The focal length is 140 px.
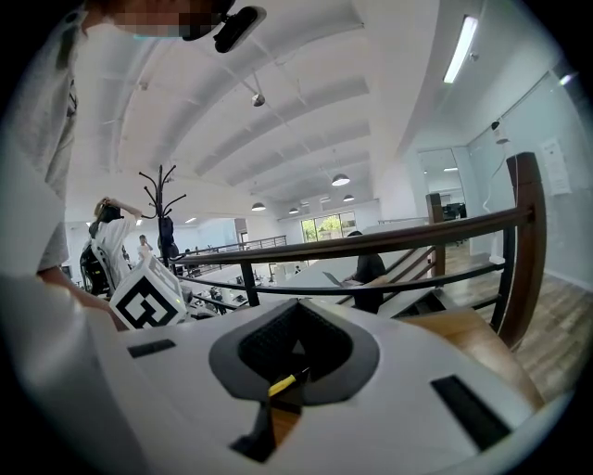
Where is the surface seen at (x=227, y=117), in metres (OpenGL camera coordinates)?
(-1.569, 2.551, -2.346)

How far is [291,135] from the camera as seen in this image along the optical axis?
132.86 inches

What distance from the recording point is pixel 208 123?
2338 mm

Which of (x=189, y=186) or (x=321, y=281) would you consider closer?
(x=321, y=281)

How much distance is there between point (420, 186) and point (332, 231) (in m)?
3.848

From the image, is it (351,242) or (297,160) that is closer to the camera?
(351,242)

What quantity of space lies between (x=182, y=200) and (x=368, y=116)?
20.632 ft

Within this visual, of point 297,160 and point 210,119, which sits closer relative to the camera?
point 210,119

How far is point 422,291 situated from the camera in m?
1.473

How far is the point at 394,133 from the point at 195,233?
6797 millimetres

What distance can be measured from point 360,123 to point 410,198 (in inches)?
95.53

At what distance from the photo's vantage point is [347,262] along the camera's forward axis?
6.729 ft

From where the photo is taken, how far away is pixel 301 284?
2211mm

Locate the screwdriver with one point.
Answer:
(282, 382)

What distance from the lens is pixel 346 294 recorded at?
22.43 inches

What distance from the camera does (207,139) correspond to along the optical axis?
280.4cm

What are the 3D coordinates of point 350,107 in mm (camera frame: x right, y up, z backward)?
(1212, 2955, -2494)

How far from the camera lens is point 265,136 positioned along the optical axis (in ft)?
10.675
